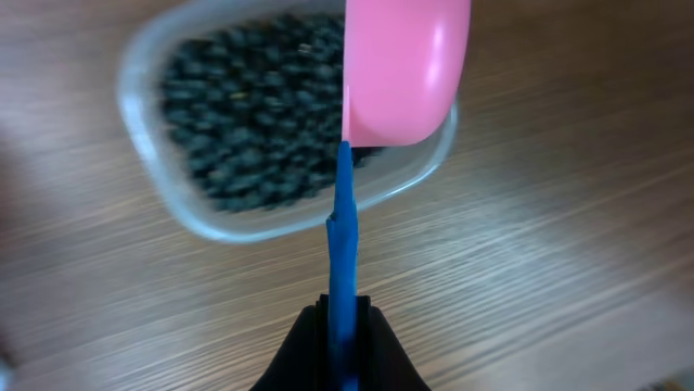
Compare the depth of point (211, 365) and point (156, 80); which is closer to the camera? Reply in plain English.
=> Point (156, 80) is nearer.
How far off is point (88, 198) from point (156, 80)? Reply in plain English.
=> Close to 119 mm.
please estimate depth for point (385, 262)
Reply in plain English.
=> Approximately 296 mm.
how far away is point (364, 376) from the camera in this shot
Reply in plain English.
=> About 76 mm.
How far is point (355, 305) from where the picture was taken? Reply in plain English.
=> 81 mm or so.
